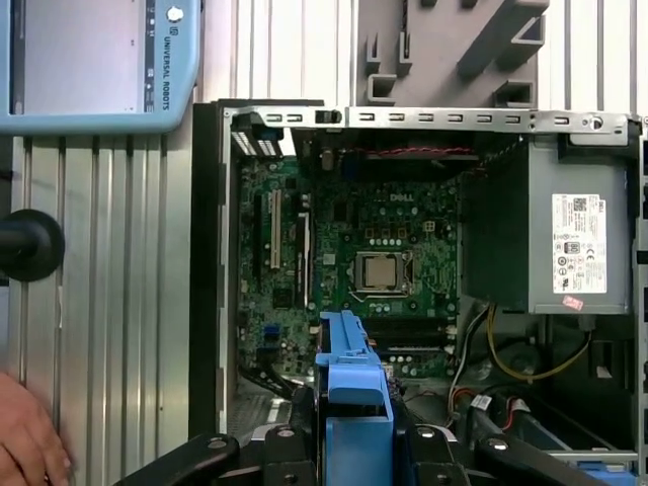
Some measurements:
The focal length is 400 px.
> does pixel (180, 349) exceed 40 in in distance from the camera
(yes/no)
no
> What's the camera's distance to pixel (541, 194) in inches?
around 12.2 in
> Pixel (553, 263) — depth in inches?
around 12.2 in
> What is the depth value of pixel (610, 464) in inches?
around 11.9 in
